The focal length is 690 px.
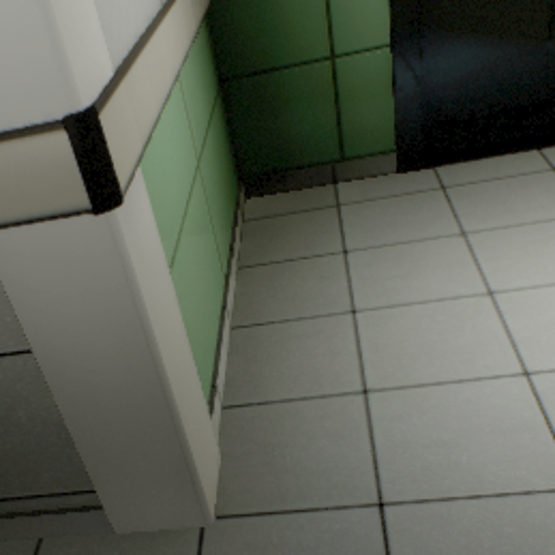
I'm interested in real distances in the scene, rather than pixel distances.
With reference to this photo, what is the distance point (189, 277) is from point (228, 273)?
770mm

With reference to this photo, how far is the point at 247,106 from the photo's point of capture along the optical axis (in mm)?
3671

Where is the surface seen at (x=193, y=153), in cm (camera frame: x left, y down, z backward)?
(32, -43, -259)

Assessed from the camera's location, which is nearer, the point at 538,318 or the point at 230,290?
the point at 538,318

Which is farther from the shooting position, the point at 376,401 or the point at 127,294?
the point at 376,401

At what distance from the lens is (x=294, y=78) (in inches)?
142

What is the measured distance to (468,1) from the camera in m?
3.57

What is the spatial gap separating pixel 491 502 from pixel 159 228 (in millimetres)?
1150

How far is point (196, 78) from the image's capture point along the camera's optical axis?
2.88m

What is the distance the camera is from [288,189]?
3.86 meters

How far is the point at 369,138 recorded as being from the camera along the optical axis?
3.75 m

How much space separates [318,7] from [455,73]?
2.52 feet

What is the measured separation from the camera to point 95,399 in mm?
1629

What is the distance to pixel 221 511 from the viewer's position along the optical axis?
1896mm

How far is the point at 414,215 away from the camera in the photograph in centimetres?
336

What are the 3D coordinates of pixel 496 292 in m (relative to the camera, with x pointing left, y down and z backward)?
(-0.80, 0.08, -2.68)

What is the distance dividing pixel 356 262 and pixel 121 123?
1.72m

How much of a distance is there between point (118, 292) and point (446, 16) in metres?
2.68

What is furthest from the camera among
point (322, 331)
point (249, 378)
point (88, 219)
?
point (322, 331)

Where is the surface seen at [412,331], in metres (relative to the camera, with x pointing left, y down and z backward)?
(-0.48, 0.21, -2.55)

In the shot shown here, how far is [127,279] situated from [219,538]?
809mm

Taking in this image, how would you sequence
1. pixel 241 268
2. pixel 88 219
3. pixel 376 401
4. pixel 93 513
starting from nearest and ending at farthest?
pixel 88 219 → pixel 93 513 → pixel 376 401 → pixel 241 268

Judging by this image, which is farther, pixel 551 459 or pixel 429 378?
pixel 429 378
